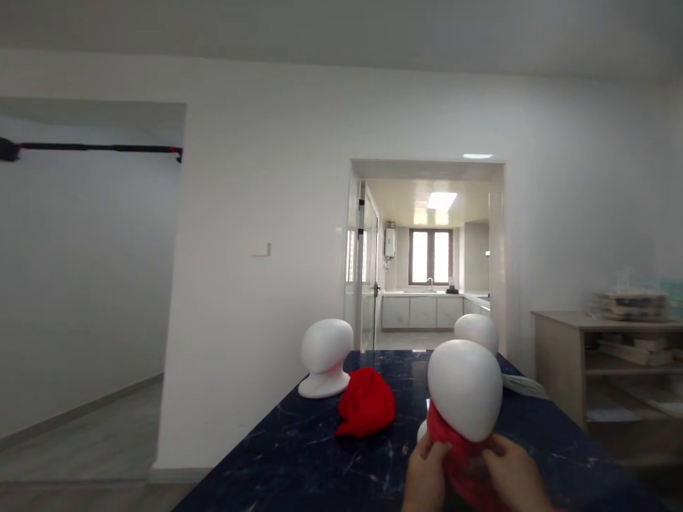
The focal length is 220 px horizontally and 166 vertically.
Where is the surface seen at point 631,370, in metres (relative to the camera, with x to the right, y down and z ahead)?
(1.229, 0.674, 0.601)

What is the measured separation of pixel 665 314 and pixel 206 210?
2265 mm

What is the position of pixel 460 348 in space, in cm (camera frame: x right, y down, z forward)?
(26.0, 28.0, 44.4)

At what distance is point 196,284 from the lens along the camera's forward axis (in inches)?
55.97

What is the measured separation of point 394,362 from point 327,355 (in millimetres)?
386

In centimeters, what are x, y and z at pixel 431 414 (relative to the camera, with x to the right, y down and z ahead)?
(18.0, 44.1, 41.9)

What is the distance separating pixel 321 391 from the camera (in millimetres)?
748

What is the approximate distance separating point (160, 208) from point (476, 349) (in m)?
1.732

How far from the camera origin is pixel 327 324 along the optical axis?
2.586 ft

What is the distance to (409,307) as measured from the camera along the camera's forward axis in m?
4.008

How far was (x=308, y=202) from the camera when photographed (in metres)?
1.284

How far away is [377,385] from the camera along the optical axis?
719 mm

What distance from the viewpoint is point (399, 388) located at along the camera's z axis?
718mm

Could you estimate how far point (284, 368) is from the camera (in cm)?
117.9

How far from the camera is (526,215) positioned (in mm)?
1346
